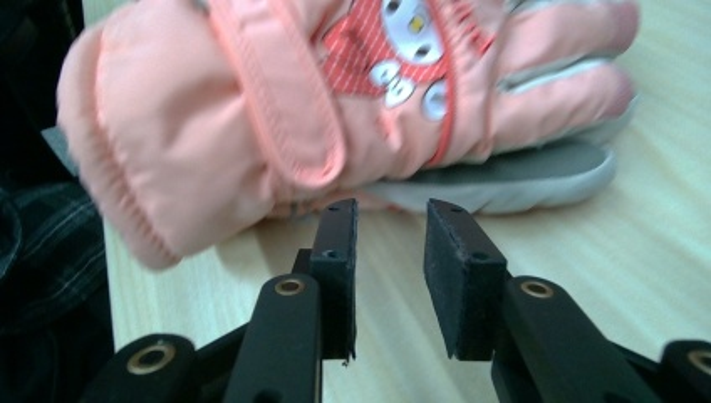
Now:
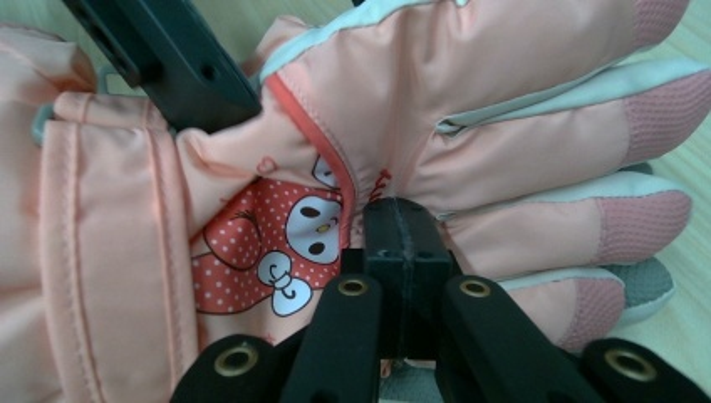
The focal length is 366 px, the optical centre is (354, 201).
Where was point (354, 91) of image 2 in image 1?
out of view
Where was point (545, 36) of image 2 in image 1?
out of view
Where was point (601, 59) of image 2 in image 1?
out of view
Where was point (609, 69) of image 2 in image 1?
out of view
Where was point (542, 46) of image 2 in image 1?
out of view
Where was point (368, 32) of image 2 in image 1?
out of view
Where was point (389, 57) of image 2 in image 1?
out of view
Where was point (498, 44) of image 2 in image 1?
out of view
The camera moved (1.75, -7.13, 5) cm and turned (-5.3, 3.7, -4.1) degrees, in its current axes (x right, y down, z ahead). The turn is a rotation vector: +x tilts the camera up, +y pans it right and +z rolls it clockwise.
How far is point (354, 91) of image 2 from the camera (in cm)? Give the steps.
Same point in image 1: out of view, so can't triangulate
Estimated depth: about 7.5 cm
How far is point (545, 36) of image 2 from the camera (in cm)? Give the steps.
Same point in image 1: out of view, so can't triangulate
Estimated depth: about 7.2 cm
